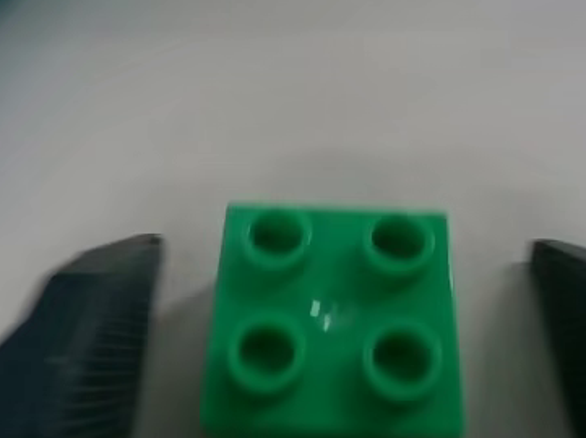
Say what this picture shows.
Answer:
A green toy brick with four studs sits on a pale surface between two dark gripper fingers.
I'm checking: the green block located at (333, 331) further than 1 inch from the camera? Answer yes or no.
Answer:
yes
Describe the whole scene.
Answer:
A green toy building brick with a two-by-two grid of hollow studs sits on a plain, pale grey surface. Dark, blurry gripper fingers come in from the left and right edges. Nothing else is clearly visible on the surface.
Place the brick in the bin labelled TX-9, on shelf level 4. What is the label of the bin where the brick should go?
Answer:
TX-9
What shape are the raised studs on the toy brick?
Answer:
They are short, round cylinders with hollow centers.
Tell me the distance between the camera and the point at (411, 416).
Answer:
About 3.1 inches from the camera.
